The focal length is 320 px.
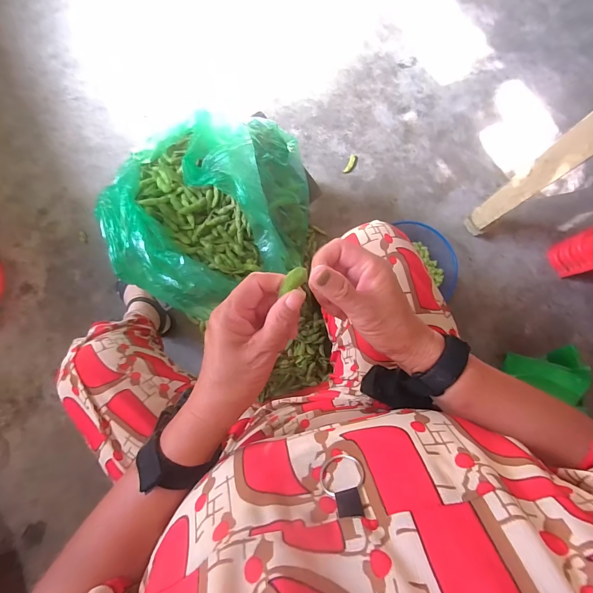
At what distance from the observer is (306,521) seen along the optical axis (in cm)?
18.9

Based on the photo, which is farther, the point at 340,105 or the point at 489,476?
the point at 340,105

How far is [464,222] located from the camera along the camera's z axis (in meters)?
0.885

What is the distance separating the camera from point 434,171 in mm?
933

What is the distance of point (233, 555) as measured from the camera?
17.3cm

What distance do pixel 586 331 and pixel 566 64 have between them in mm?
841

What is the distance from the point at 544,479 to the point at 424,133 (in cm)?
97.9

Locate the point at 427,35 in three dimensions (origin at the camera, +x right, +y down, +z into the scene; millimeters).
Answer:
(421, -836, 1026)

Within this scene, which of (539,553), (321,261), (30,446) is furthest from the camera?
(30,446)

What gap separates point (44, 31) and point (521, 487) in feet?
5.378

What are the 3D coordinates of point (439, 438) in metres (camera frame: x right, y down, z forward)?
(0.098, 0.097, 0.220)

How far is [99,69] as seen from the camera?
1.051m

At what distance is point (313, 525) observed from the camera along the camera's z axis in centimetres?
18.5

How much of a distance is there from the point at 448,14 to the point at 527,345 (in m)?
1.036

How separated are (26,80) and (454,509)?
4.990 feet

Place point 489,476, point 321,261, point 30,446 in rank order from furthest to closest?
1. point 30,446
2. point 321,261
3. point 489,476

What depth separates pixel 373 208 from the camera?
35.68 inches

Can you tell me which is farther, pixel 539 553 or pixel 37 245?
pixel 37 245

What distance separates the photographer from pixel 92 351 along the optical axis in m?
0.427

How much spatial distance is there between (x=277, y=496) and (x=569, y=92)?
145.7 centimetres

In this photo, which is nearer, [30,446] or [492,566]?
[492,566]

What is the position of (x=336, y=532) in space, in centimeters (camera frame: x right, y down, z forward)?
(2.2, 13.3, 18.1)

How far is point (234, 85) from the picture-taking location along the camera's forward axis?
103.7 cm
